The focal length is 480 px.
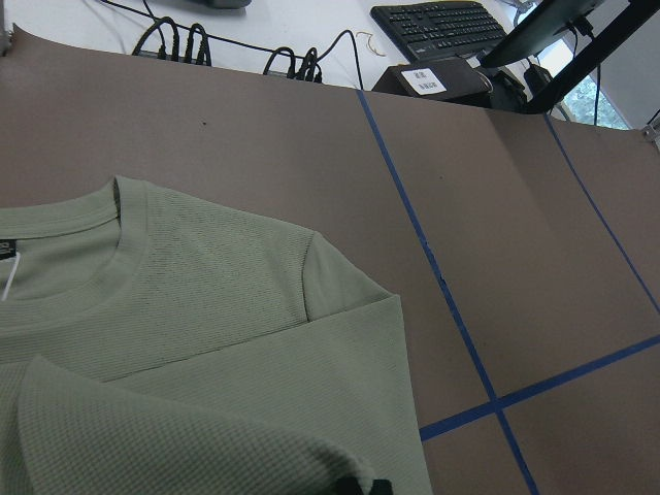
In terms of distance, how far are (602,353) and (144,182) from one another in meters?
0.540

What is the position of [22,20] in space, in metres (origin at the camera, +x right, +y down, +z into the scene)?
(-0.354, -0.264, 0.546)

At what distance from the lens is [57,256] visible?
1.076ft

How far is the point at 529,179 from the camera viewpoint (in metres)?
0.701

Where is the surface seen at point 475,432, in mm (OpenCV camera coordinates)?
(128, 161, 423)

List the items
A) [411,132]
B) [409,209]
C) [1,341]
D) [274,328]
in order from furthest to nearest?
1. [411,132]
2. [409,209]
3. [274,328]
4. [1,341]

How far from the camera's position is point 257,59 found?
2.327 ft

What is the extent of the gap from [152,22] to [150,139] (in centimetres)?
32.1

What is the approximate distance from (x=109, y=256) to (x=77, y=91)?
0.526ft

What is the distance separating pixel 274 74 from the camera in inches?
26.19

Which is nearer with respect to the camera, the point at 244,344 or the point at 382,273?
the point at 244,344

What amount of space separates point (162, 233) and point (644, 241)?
760 millimetres

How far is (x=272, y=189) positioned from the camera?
0.455 m

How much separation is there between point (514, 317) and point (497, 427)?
0.135 m

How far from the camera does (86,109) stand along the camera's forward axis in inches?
15.77

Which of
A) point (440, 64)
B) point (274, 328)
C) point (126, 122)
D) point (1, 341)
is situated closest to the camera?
point (1, 341)

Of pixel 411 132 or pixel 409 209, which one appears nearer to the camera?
pixel 409 209

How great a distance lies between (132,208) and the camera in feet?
1.213

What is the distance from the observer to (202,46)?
56.0 centimetres

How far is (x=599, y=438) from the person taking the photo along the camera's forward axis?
495 millimetres

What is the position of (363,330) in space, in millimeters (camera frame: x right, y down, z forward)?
(28, 69, 413)

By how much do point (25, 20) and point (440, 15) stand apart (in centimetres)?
81.0

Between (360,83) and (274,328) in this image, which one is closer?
(274,328)
